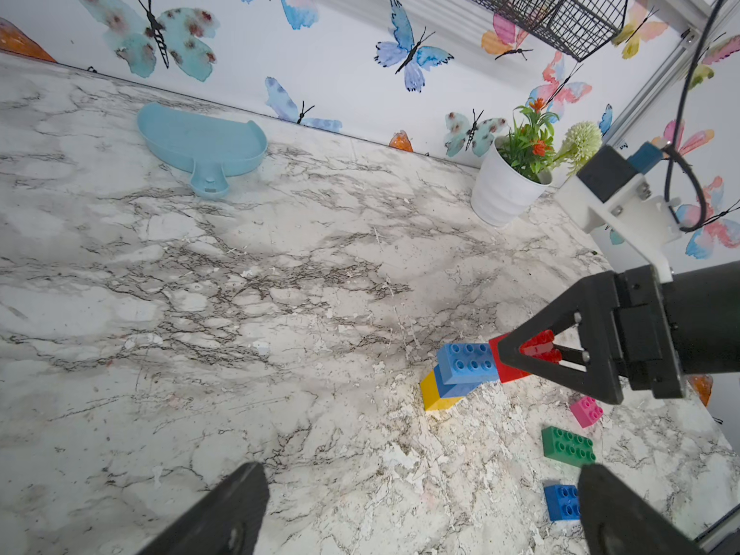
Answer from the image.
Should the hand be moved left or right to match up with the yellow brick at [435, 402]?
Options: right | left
right

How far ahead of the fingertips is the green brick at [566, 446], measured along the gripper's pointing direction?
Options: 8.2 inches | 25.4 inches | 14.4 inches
8.2 inches

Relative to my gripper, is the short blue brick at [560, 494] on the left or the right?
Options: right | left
right

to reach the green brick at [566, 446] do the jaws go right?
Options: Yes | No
Yes

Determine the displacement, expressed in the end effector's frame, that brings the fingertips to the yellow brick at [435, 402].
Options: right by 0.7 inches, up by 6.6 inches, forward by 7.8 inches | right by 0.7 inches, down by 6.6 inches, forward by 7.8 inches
right by 0.7 inches, down by 6.6 inches, forward by 7.8 inches

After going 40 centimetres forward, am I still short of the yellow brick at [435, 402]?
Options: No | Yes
No

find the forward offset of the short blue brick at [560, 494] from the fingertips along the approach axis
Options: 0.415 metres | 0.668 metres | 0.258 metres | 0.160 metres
0.160 metres

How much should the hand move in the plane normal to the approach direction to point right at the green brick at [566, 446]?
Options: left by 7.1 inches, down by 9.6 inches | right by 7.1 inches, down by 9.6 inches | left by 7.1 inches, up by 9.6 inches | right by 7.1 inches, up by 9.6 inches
right by 7.1 inches, down by 9.6 inches

